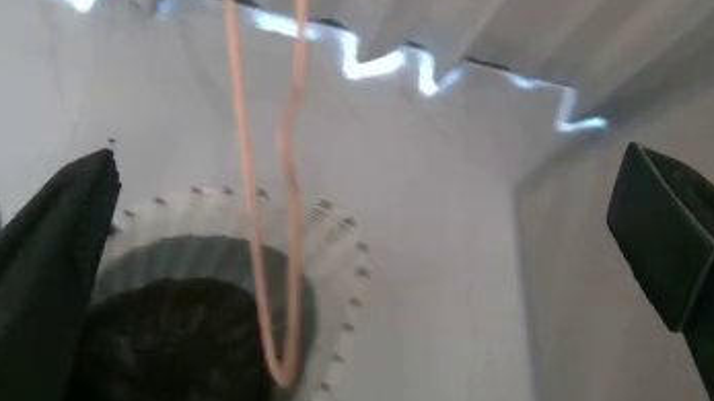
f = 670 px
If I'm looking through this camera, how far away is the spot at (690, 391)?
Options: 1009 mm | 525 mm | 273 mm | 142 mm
1009 mm
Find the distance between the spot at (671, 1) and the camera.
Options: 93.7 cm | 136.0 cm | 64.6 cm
136.0 cm
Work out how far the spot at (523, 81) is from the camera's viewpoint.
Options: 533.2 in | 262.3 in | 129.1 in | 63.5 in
63.5 in
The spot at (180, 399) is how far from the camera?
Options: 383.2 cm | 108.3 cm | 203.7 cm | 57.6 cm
108.3 cm
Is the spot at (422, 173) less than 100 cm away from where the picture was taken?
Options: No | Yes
No
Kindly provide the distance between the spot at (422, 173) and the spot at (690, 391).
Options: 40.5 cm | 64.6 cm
64.6 cm
